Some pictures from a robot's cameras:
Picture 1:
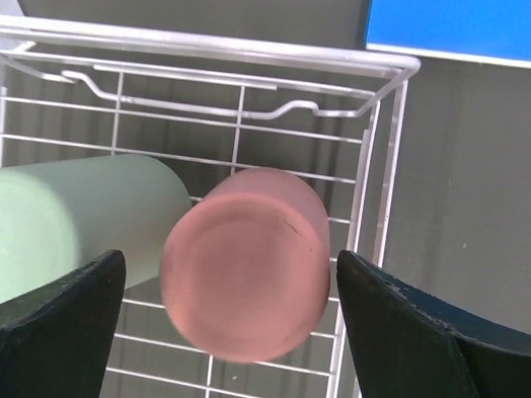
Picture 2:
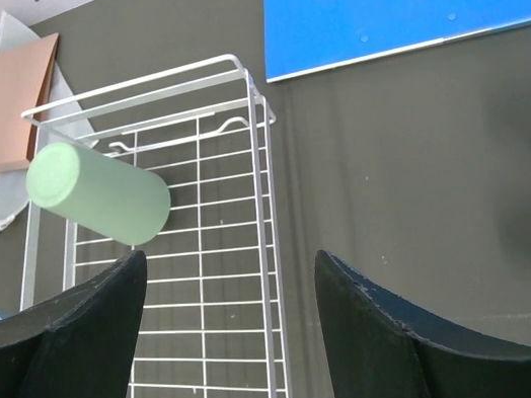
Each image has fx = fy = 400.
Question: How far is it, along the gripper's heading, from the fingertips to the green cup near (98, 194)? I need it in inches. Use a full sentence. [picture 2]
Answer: Counting only the direction the gripper points, the green cup near (98, 194) is ahead of the jaw tips by 5.8 inches.

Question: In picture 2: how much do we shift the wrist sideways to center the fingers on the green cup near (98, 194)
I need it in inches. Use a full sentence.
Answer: Centering the tool tip on the green cup near (98, 194) calls for a sideways translation of 4.6 inches to the left.

